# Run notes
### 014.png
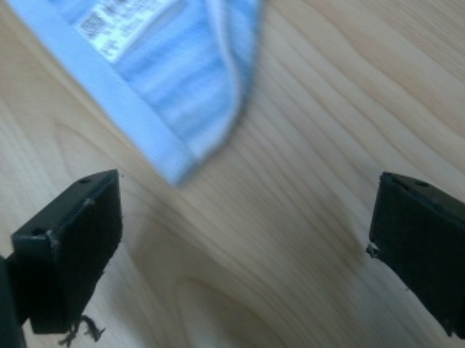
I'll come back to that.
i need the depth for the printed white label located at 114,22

13.1 centimeters.

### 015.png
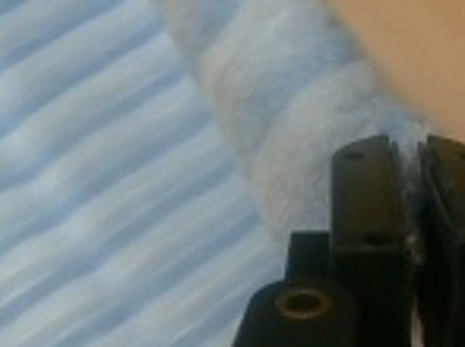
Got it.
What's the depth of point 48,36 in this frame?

24.9 centimeters.

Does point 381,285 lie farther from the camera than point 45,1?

No.

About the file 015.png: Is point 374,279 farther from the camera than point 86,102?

No.

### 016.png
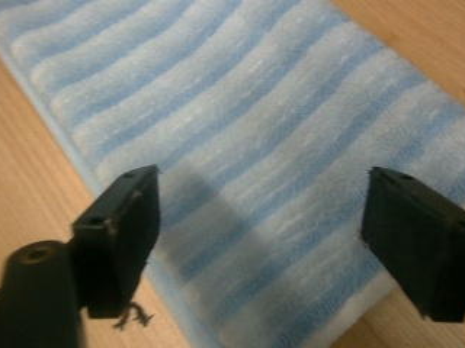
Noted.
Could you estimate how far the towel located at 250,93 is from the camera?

14.7 centimeters.

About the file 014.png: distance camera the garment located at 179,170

11.7 centimeters.

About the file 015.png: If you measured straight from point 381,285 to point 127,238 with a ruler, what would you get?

15.0 centimeters.

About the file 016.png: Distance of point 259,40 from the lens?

15.4 centimeters.

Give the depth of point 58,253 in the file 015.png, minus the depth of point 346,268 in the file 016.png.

10.0 centimeters.

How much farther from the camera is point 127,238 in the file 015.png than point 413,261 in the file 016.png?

14.5 centimeters.

